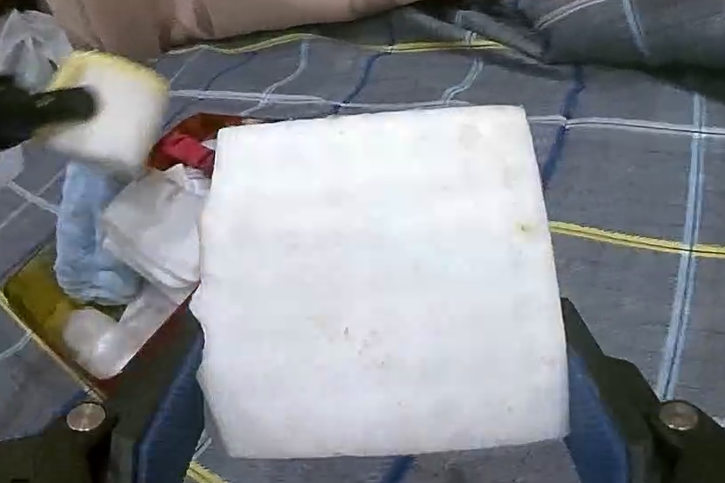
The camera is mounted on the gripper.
Out of the blue towel and the white sponge, closest to the camera is the white sponge.
From the image, the width of the white sponge is estimated at 7.1 cm.
